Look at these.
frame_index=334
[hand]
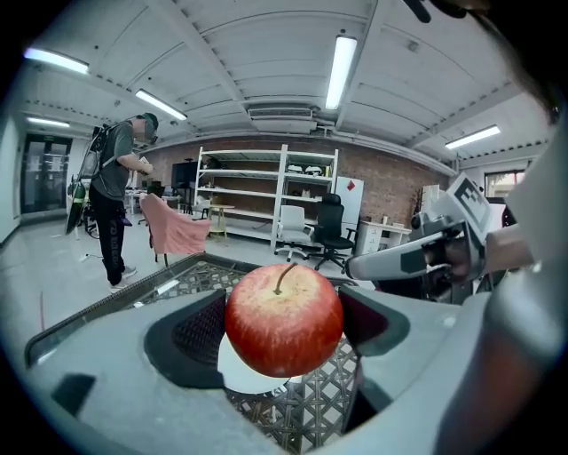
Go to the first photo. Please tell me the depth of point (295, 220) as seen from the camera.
I'd say 8.3 feet.
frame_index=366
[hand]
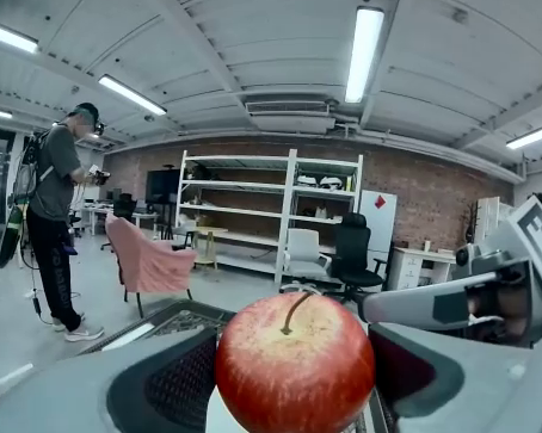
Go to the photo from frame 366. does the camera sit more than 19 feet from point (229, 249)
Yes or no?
No
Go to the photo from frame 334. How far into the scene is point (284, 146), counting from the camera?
7.9 feet from the camera.
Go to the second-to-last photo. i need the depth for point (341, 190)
Its depth is about 8.0 feet.
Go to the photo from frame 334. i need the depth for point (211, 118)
About 9.0 feet.
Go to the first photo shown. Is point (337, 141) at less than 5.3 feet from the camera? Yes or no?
No
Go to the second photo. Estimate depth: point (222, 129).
12.2 feet from the camera.
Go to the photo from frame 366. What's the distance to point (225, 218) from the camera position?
Approximately 11.8 feet.
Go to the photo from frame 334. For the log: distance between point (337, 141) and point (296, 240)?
Around 8.7 feet, point to point.
